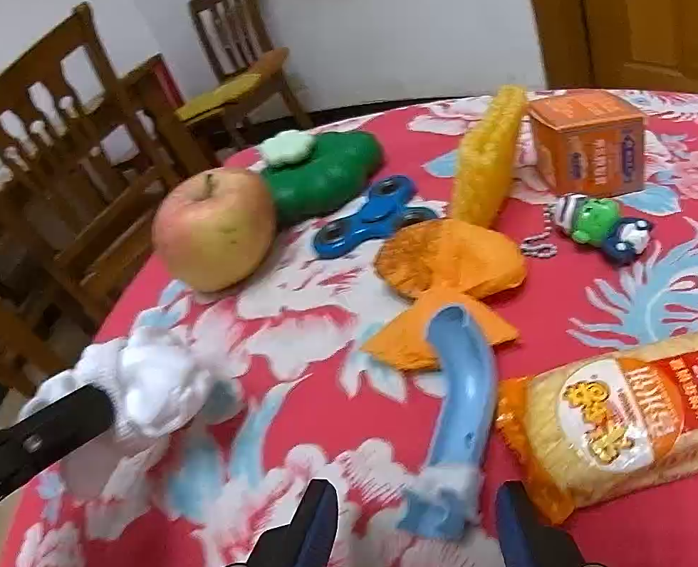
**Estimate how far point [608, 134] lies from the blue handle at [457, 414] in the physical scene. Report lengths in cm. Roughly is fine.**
about 15 cm

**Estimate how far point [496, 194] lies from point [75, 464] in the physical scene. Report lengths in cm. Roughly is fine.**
about 21 cm

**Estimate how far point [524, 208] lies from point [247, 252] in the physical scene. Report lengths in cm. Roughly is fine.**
about 15 cm

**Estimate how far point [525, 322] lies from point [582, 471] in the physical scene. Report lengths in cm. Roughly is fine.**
about 7 cm

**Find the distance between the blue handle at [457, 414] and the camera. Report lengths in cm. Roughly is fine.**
about 13 cm

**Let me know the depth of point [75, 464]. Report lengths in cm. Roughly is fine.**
about 13 cm

